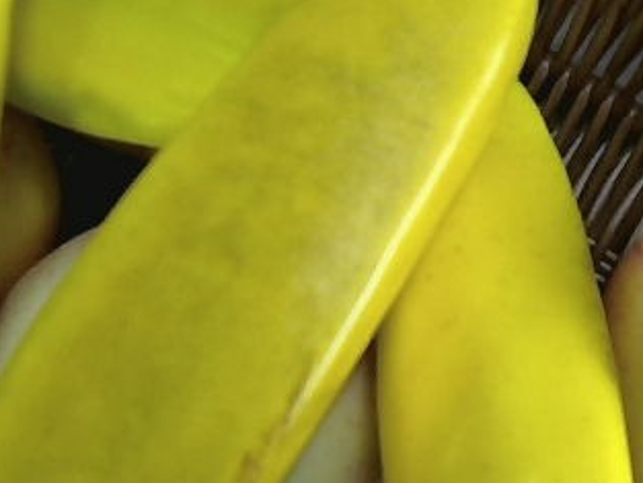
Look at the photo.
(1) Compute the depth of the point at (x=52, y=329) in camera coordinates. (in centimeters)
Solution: 13.2
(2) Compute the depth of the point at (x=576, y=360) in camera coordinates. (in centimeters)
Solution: 14.2
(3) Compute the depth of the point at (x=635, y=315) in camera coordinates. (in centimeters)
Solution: 15.1
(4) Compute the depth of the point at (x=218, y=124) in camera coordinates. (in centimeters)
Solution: 13.6
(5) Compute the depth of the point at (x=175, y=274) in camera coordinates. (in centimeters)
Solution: 13.0
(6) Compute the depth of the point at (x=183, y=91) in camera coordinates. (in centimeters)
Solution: 17.2
